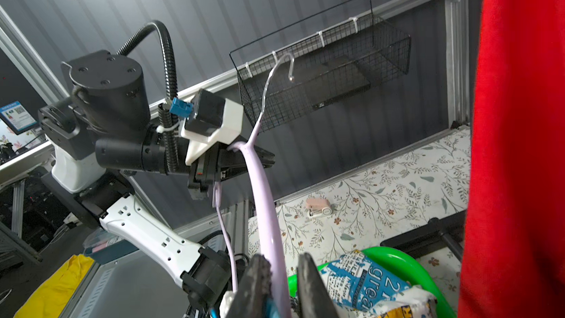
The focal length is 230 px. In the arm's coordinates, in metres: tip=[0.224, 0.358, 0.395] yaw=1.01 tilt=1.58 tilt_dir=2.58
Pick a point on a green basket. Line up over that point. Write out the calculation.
Green basket: at (389, 257)
Where the gripper would land: (286, 266)
Gap right in the picture ≈ 0.081 m
Gap up in the picture ≈ 0.189 m
Picture right, in the arm's axes = (cos(yaw), sin(yaw)) = (cos(1.01), sin(1.01)) = (0.532, 0.847)
Picture up, in the arm's axes = (-sin(yaw), cos(yaw)) = (-0.847, 0.532)
Move = gap right × picture right + gap up × picture up = 0.081 × (0.532, 0.847) + 0.189 × (-0.847, 0.532) = (-0.117, 0.169) m
Target = tip + move = (0.224, 0.358) + (-0.117, 0.169) = (0.107, 0.527) m
Distance to move = √((-0.117)² + 0.169²) = 0.206 m
Lined up before moving (within 0.02 m)? 0.206 ≥ 0.02, so no
